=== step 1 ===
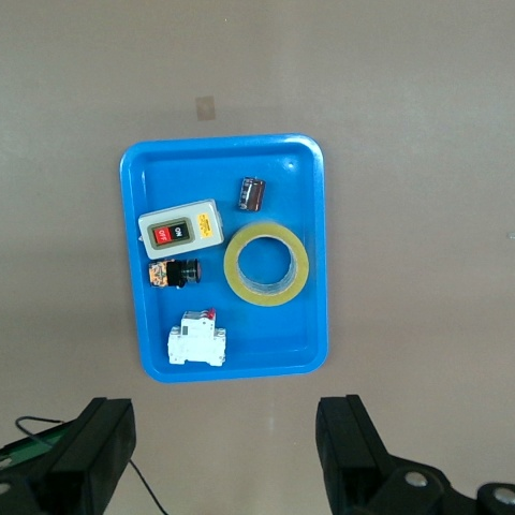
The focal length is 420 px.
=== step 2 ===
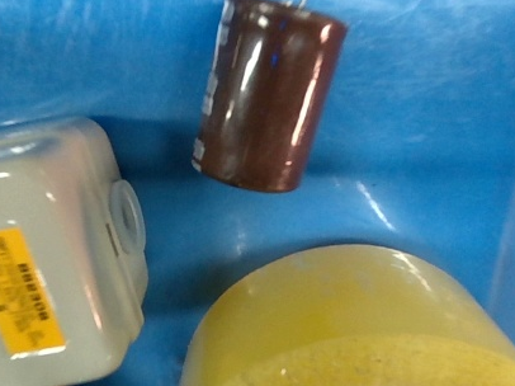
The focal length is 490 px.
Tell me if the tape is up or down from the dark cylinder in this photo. Down
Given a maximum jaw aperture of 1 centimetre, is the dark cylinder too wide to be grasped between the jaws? Yep
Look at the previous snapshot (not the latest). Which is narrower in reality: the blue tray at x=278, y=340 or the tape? The tape
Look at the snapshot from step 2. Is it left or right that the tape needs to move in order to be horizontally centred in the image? Left
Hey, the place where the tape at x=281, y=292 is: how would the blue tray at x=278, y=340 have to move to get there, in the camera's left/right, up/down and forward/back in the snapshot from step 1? 0.0 centimetres right, then 7.6 centimetres up, then 6.7 centimetres back
